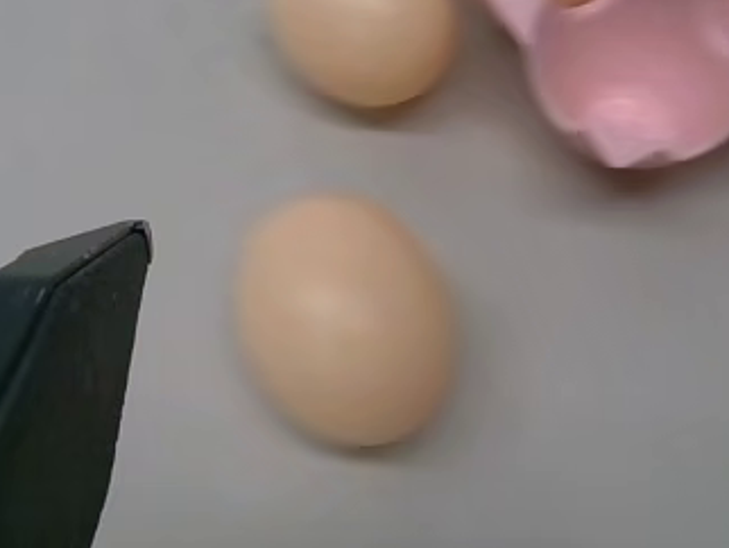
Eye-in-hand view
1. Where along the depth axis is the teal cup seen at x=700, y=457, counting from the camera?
This image doesn't seem to have a teal cup in it.
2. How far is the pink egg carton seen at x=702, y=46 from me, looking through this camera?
19.5 centimetres
